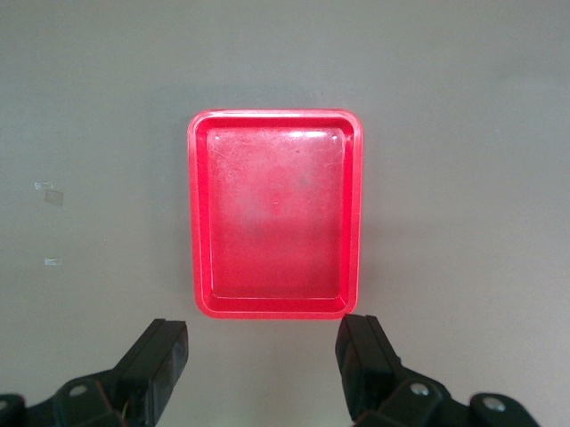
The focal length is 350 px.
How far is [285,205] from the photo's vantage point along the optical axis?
567 millimetres

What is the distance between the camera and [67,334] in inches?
24.16

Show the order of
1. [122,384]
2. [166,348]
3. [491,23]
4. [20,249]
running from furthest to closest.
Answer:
[20,249], [491,23], [166,348], [122,384]

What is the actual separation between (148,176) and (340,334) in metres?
0.457

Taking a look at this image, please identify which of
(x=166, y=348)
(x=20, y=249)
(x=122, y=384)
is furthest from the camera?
(x=20, y=249)

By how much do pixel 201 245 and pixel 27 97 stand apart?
36.9 centimetres

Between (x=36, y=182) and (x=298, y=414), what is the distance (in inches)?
24.03

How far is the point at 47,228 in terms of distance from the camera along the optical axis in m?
0.583

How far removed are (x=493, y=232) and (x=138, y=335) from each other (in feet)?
2.087

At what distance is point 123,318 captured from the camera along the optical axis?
0.606m

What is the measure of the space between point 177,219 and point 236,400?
0.348m

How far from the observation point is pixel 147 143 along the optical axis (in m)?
0.557

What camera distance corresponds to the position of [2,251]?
0.592 metres

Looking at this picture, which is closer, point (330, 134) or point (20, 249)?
point (330, 134)

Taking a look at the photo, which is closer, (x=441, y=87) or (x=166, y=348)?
(x=166, y=348)

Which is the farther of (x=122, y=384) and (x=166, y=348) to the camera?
(x=166, y=348)

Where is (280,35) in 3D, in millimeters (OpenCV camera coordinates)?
(-10, -276, 526)

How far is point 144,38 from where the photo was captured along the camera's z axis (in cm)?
53.2

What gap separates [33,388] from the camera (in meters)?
0.633

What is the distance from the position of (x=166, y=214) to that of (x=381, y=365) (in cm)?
48.0

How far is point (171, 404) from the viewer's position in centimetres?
63.0

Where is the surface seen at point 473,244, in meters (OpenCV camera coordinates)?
(0.309, 0.049, 0.569)

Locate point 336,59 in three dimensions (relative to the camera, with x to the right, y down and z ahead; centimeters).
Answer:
(7.6, -24.1, 52.9)
